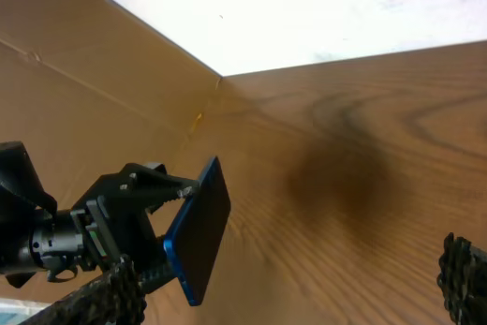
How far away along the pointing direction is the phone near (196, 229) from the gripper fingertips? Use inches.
5.8

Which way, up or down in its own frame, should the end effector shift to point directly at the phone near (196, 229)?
down

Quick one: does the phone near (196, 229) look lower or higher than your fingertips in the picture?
higher

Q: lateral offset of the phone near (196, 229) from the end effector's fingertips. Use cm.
7.4 to the left

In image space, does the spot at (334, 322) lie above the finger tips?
no

